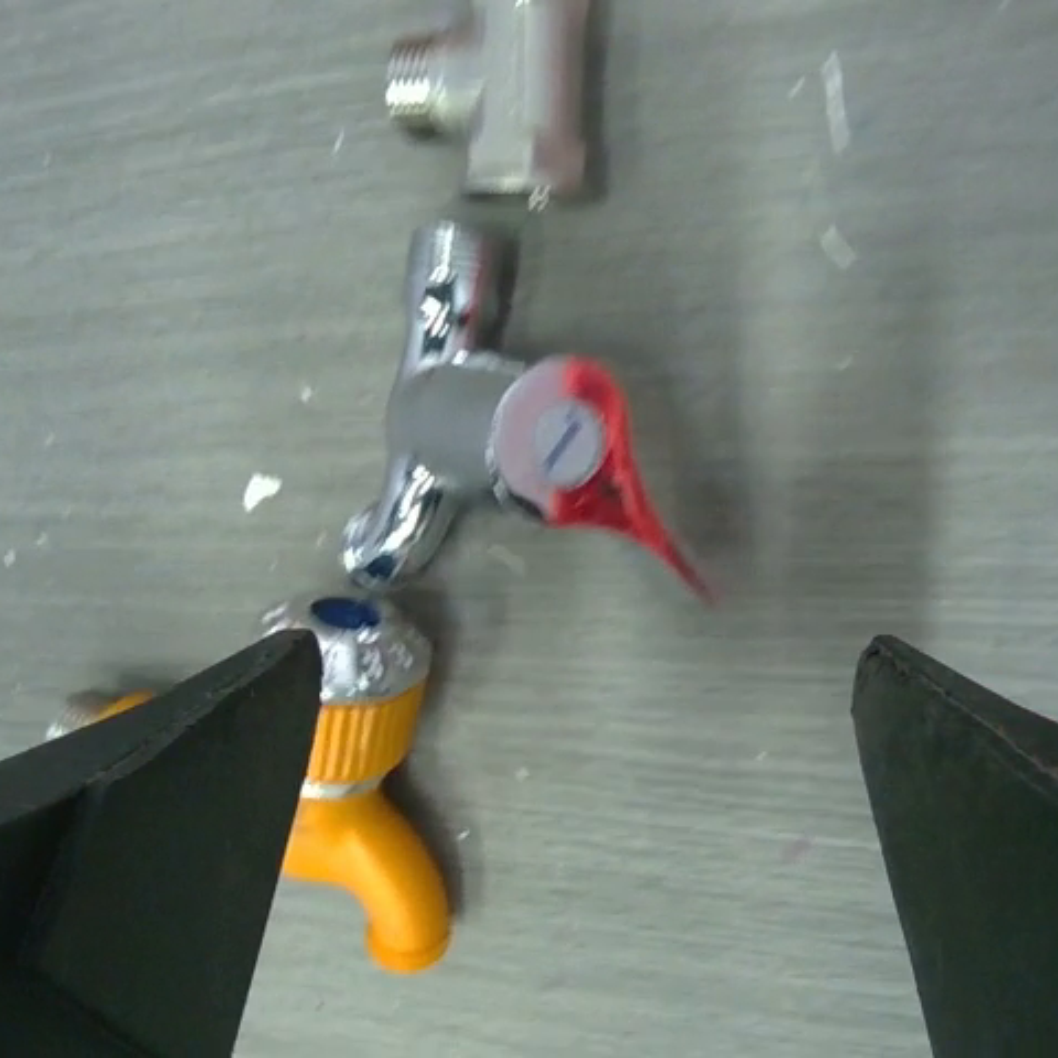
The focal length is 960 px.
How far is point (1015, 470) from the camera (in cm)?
18.2
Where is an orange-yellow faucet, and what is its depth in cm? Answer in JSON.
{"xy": [353, 847], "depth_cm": 21.4}
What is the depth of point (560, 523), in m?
0.167
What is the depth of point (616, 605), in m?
0.209
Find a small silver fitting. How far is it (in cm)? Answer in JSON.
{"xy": [483, 87], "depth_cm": 17.5}
